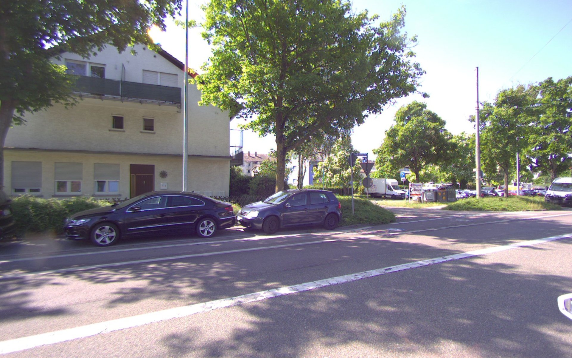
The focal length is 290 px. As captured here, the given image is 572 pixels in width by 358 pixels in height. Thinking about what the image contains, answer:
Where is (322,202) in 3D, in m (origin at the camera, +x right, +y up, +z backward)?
(1.30, -0.79, -11.26)

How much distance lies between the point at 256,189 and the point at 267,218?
24.6ft

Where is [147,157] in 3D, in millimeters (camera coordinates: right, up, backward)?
(-8346, 1325, -17446)

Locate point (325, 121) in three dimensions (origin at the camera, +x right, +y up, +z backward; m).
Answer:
(1.69, 2.61, -13.36)

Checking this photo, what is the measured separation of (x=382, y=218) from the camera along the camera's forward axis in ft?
44.4

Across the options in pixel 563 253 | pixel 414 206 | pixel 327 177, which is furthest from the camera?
pixel 327 177

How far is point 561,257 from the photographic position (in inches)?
237

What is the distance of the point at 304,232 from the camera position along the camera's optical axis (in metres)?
9.83

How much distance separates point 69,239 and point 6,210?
156 centimetres

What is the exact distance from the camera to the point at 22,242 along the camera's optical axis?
8040 mm

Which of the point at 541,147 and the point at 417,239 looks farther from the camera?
the point at 541,147

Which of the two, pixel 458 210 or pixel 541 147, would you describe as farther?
pixel 541 147

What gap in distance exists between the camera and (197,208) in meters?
9.10

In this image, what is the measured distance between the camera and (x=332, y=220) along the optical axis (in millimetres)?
11485

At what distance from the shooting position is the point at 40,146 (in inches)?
610

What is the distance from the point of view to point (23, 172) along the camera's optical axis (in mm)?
15251

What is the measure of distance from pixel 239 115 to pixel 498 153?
71.4ft

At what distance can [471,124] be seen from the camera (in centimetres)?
2539

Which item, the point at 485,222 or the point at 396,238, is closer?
the point at 396,238

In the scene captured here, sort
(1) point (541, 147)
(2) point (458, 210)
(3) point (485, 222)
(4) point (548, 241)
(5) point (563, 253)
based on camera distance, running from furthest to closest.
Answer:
(1) point (541, 147) → (2) point (458, 210) → (3) point (485, 222) → (4) point (548, 241) → (5) point (563, 253)

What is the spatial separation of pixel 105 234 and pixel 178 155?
10193 millimetres

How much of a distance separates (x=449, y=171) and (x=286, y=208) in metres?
60.6

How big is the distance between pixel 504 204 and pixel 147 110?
25145 millimetres
